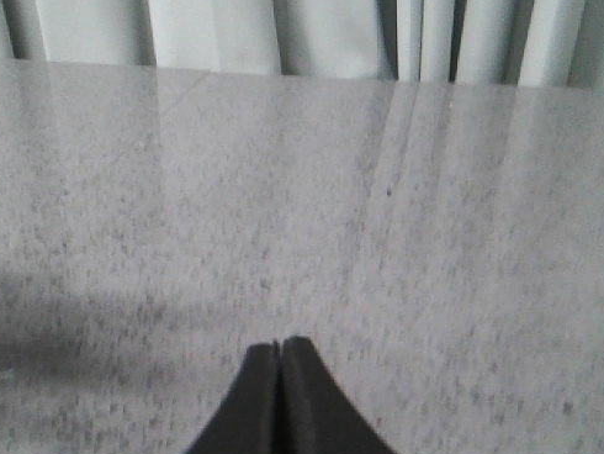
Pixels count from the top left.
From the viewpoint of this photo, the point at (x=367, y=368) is 22.7 cm away.
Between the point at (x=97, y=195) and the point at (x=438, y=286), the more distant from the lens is the point at (x=97, y=195).
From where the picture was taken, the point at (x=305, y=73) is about 64.5 cm away.
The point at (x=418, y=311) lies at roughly 25.8 cm from the camera.
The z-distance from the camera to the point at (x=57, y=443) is 19.2 cm.
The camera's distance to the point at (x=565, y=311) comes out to 26.1 cm.
